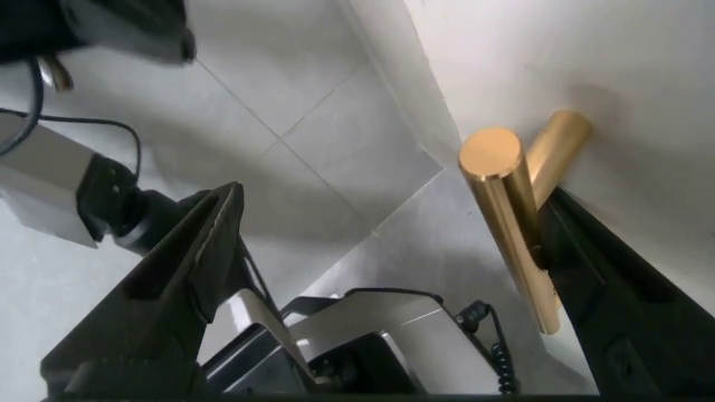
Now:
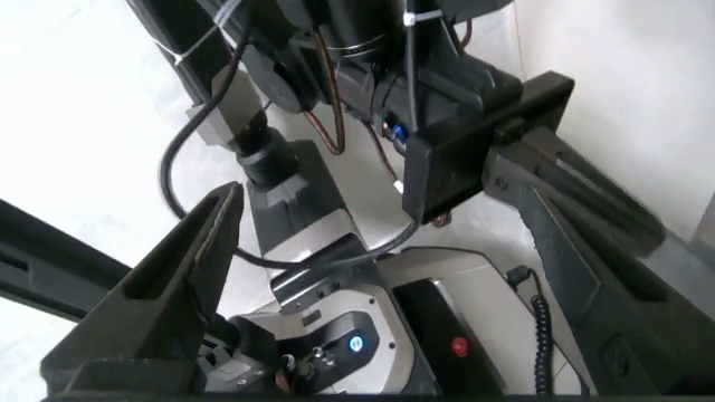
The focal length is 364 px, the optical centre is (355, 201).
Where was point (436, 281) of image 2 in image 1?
[384, 334]
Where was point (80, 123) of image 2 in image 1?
out of view
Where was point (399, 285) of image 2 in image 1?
[343, 343]
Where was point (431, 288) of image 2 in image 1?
[379, 343]
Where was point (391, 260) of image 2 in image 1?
[333, 309]
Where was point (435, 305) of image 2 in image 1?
[384, 361]
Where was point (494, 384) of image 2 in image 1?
out of view
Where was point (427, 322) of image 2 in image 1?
[377, 382]
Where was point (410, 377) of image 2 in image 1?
out of view
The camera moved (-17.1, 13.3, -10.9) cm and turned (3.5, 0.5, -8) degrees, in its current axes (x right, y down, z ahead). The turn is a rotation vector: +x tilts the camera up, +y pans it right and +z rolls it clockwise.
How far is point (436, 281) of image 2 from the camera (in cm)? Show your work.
Same point in image 1: (384, 334)
Lens distortion: small
Without the rotation = (384, 334) rotated by (-3.5, -0.5, 8) degrees = (361, 362)
Parallax in y = 362 - 281 = 81 px
Pixels from centre = 362 - 201 = 161 px
Depth = (focal length × move down - pixels from centre × move ahead) / parallax = (364 × 13.3 - 161 × (-10.9)) / 81 = (4841.2 - (-1754.9)) / 81 = 6596.1 / 81 = 81.4 cm
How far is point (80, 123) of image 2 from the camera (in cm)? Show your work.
Same point in image 1: out of view, so can't triangulate
Depth ≈ 75.1 cm
